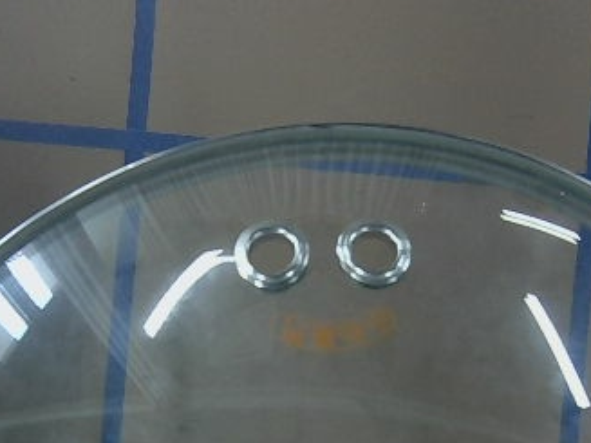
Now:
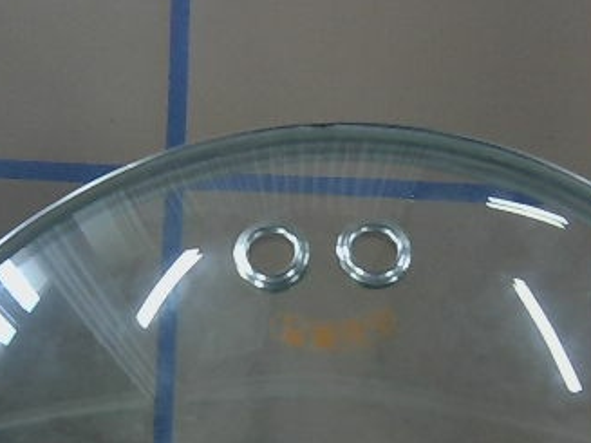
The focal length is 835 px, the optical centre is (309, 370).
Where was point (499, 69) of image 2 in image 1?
[480, 44]
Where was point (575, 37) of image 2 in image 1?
[561, 13]
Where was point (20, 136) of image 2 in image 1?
out of view
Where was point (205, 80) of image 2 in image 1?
[171, 40]
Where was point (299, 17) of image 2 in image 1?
out of view
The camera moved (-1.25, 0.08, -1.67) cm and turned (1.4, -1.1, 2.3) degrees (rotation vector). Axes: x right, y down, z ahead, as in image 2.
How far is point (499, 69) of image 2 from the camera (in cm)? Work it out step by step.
Match in image 1: (480, 44)
Lens distortion: small
With the camera's turn undone = (480, 44) rotated by (-1.4, 1.1, -2.3) degrees = (482, 59)
Shift in x = 482 − 499 = -17 px
Pixels from centre = 482 − 309 = 173 px
Depth = (focal length × move right − pixels from centre × move ahead) ÷ shift = (835 × (-1.25) − 173 × (-1.67)) ÷ (-17) = (-1043.75 − (-288.91)) ÷ (-17) = -754.84 ÷ (-17) = 44.4 cm
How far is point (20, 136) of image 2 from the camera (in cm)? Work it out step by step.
Match in image 1: out of view, so can't triangulate
Depth ≈ 43.9 cm
